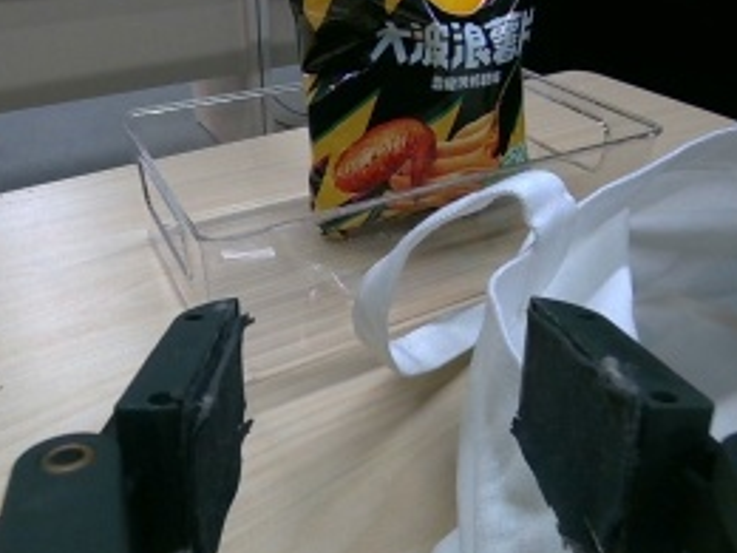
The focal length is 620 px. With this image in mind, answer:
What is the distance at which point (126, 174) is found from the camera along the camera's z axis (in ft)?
1.445

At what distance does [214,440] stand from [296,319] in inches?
8.13

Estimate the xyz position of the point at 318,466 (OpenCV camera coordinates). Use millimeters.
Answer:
(-20, 76, 242)

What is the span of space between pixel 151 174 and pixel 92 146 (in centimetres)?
183.0

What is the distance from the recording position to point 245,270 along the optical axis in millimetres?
251

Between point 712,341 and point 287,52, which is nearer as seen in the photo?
point 712,341

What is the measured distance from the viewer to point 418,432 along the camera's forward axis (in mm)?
260

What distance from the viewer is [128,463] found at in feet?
0.227

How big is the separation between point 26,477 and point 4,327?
282 millimetres

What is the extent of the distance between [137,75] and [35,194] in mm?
1171

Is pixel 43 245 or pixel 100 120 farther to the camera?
pixel 100 120

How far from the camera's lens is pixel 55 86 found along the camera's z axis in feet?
4.469

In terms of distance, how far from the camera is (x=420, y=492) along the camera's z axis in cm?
23.5

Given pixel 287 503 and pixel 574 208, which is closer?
pixel 574 208

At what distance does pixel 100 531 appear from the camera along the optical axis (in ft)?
0.177

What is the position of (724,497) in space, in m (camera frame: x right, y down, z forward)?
(0.038, 0.023, 0.066)

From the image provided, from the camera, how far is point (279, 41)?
5.249ft
